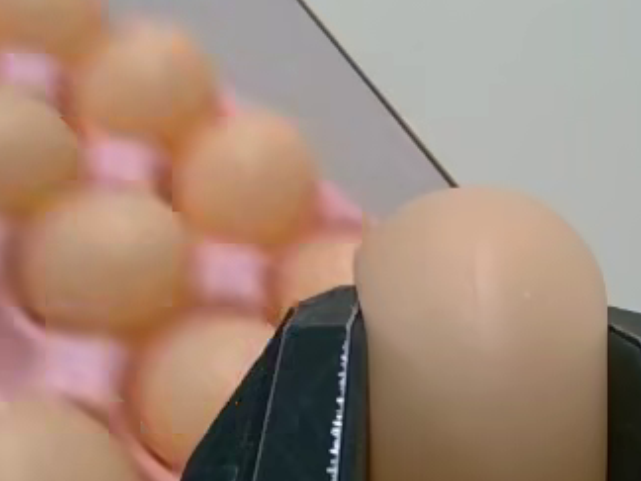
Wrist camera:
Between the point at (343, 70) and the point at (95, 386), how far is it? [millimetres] 180 mm
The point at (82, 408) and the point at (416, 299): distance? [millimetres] 120 mm
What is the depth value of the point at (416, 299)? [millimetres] 82 mm
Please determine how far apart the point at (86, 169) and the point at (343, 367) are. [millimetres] 166 mm
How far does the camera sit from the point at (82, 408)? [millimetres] 180 mm
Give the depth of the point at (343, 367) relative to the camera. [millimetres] 72 mm
